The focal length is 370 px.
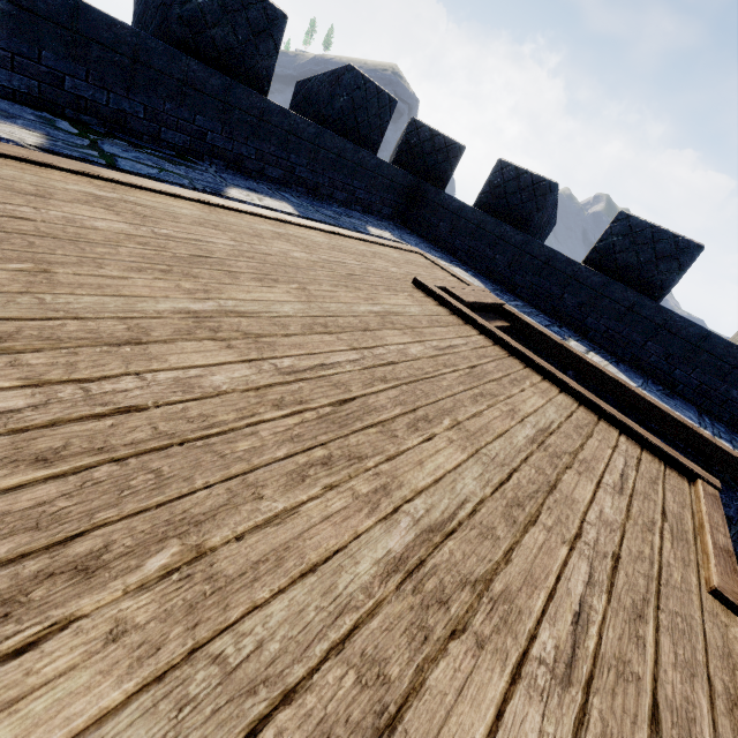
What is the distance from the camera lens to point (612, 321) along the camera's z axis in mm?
6199

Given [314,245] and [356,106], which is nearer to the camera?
[314,245]

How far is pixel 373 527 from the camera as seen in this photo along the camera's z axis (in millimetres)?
1266

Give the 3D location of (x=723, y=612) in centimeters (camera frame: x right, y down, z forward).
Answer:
(165, 113, 171)

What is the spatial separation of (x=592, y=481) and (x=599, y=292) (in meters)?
5.18

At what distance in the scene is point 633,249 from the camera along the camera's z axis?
6129mm

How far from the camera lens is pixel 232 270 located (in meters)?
2.52

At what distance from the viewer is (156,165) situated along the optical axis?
12.5 feet

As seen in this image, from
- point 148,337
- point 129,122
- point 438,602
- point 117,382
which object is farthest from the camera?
point 129,122

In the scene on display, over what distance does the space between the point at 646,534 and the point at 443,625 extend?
1.57 m

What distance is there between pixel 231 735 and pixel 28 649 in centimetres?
42

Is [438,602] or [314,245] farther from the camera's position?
[314,245]

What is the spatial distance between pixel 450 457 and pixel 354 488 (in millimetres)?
620

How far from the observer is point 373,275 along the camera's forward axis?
396 centimetres

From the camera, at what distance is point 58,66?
11.9ft

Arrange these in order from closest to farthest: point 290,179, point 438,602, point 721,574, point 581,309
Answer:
1. point 438,602
2. point 721,574
3. point 290,179
4. point 581,309

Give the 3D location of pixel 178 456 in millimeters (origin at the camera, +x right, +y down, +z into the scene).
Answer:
(-602, 275, 1164)

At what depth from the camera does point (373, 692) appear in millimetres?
873

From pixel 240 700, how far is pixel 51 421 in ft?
3.01

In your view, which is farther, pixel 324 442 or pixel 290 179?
pixel 290 179

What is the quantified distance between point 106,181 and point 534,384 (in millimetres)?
3841

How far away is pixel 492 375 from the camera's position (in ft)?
9.82

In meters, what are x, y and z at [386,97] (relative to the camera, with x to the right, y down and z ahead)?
(0.32, -4.87, 6.62)
